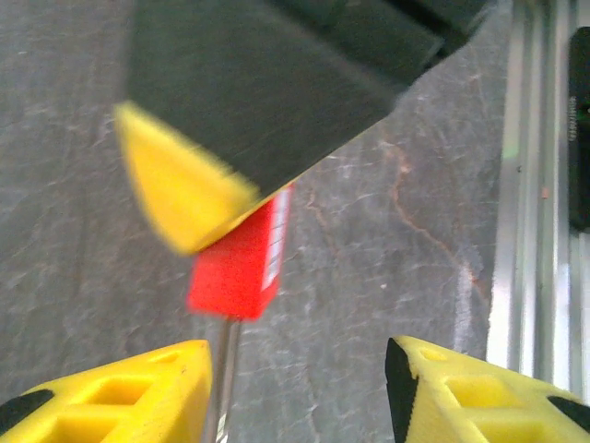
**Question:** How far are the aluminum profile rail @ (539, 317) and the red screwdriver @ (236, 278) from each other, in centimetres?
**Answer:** 24.1cm

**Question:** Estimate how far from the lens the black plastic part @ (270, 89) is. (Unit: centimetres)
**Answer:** 6.7cm

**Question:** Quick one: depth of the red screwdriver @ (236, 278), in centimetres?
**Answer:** 9.7cm

